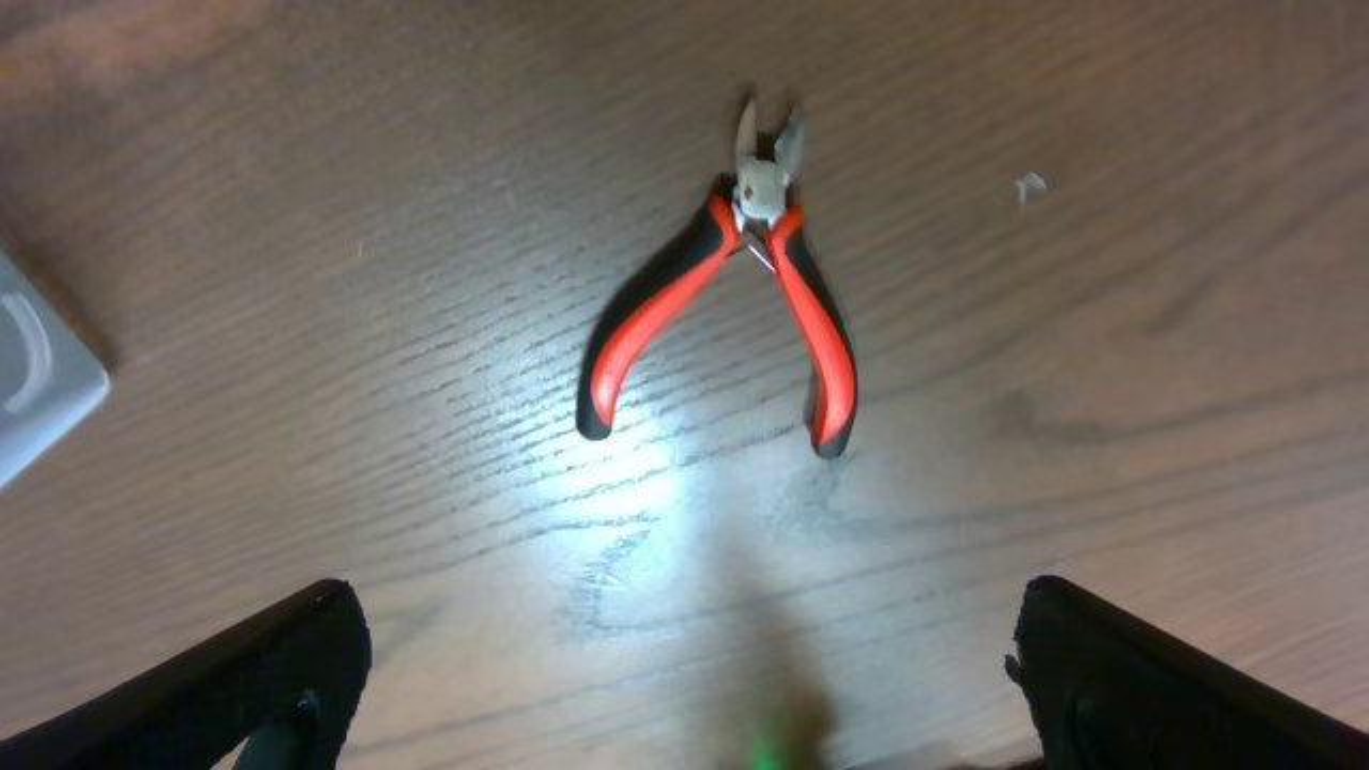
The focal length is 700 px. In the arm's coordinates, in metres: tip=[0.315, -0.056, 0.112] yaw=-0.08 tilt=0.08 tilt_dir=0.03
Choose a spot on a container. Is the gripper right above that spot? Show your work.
Container: pixel (33, 373)
Where the gripper would land: (647, 339)
Gap right in the image ≈ -0.180 m
Gap up in the image ≈ -0.009 m
Image right, in the arm's axes = (cos(yaw), sin(yaw)) = (cos(-0.08), sin(-0.08)) = (0.997, -0.080)
Image up, in the arm's axes = (-sin(yaw), cos(yaw)) = (0.080, 0.997)
Move = gap right × image right + gap up × image up = -0.180 × (0.997, -0.080) + (-0.009) × (0.080, 0.997) = (-0.180, 0.005) m
Goal = tip + move = (0.315, -0.056) + (-0.180, 0.005) = (0.135, -0.051) m
Length of the move = √((-0.180)² + 0.005²) = 0.180 m
Lined up (within 0.02 m)? 0.180 ≥ 0.02, so no
